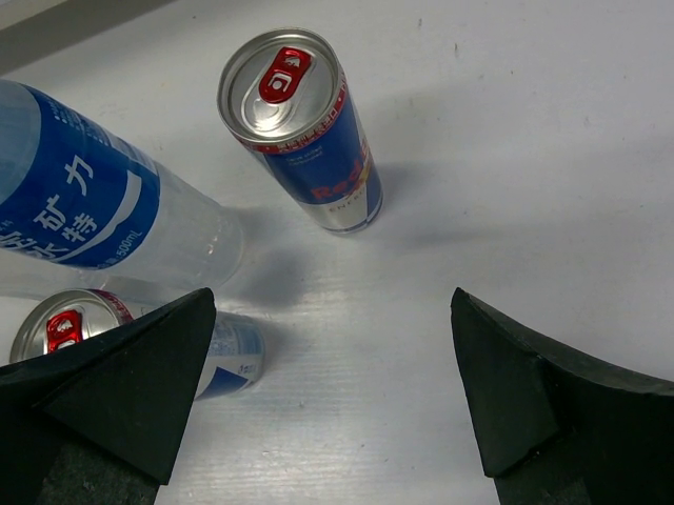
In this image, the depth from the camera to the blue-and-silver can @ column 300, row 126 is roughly 0.159 m.
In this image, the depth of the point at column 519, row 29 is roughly 0.291 m.
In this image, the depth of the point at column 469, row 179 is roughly 0.274 m.
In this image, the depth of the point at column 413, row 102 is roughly 0.295 m.
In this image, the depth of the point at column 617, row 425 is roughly 0.057 m.
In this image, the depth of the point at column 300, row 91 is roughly 0.161 m.
